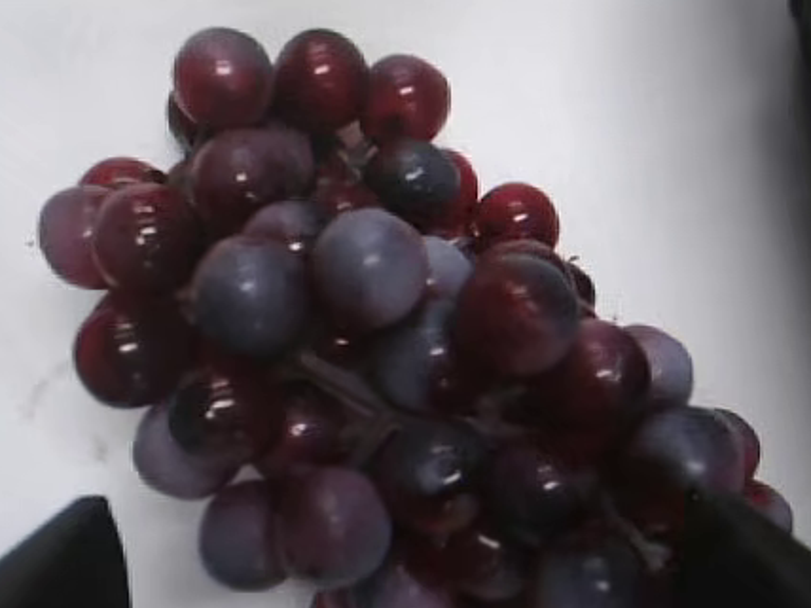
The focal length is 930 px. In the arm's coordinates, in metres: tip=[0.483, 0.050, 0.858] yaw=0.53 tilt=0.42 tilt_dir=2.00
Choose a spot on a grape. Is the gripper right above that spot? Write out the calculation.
Grape: at (395, 411)
Spot straight below the gripper: (397, 538)
Gap right in the image ~ 0.000 m
Gap up in the image ~ 0.020 m
Image right, in the arm's axes = (cos(yaw), sin(yaw)) = (cos(0.53), sin(0.53)) = (0.863, 0.506)
Image up, in the arm's axes = (-sin(yaw), cos(yaw)) = (-0.506, 0.863)
Move = gap right * image right + gap up * image up = 0.000 * (0.863, 0.506) + 0.020 * (-0.506, 0.863) = (-0.010, 0.017) m
New position = tip + move = (0.483, 0.050) + (-0.010, 0.017) = (0.473, 0.067) m
Distance to move = sqrt((-0.010)**2 + 0.017**2) = 0.01972 m
Lined up (within 0.02 m)? 0.01972 < 0.02, so yes
